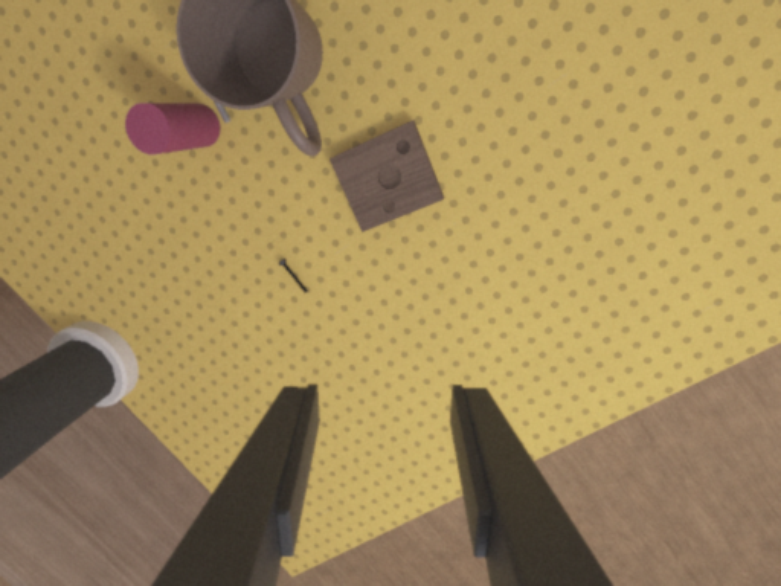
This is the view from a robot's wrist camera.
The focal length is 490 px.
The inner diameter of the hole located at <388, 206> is 1.0 centimeters.
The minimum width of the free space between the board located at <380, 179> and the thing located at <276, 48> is 1.7 centimeters.
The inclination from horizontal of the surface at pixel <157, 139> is 1°.
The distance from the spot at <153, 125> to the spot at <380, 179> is 16.5 centimeters.
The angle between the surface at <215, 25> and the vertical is 7°.
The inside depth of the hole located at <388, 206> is 0.4 centimeters.
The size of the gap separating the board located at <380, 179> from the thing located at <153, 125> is 9.7 centimeters.
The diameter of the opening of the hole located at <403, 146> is 1.1 centimeters.
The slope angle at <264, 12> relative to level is 1°.
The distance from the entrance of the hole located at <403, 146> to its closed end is 0.6 centimeters.
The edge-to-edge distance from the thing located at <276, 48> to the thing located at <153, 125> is 3.3 centimeters.
